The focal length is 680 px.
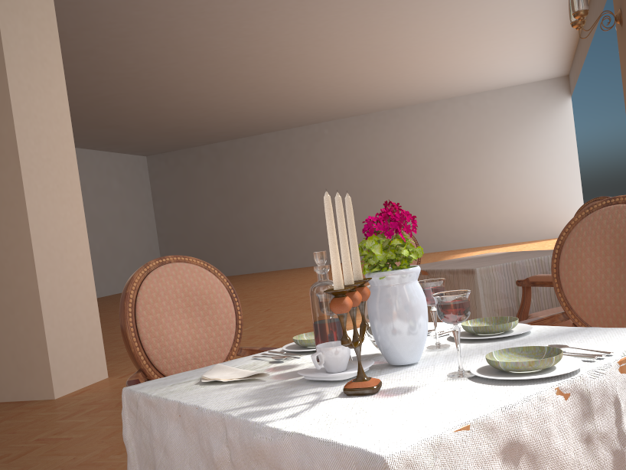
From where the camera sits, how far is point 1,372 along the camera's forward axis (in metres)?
4.93

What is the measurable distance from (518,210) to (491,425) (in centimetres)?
1769

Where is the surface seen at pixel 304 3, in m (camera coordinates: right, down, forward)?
(-0.12, -3.09, 9.21)

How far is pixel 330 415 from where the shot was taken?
968mm

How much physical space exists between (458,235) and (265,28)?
9.91m

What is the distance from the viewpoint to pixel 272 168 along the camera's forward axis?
19808mm

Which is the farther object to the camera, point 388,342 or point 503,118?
point 503,118

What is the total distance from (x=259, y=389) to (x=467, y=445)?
0.45 m

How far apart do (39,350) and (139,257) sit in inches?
609

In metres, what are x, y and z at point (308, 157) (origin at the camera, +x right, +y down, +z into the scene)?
(-0.13, -2.21, 19.47)

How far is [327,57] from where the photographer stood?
12232 millimetres

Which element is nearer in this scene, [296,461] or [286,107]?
[296,461]

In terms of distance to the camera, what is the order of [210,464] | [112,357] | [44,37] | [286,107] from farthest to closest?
[286,107] > [112,357] > [44,37] > [210,464]

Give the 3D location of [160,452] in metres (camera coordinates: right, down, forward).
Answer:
(-0.28, 0.40, 1.24)

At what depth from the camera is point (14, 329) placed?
4873 millimetres

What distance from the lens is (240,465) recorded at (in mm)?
1021

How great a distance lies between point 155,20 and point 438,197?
11.0 meters

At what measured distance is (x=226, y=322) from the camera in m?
2.05

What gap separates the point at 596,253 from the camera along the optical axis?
1900 millimetres

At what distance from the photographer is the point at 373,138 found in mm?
18882

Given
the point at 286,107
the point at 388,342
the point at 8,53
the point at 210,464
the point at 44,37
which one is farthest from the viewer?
the point at 286,107

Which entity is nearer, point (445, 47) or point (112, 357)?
point (112, 357)

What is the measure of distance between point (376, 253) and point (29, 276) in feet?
13.8
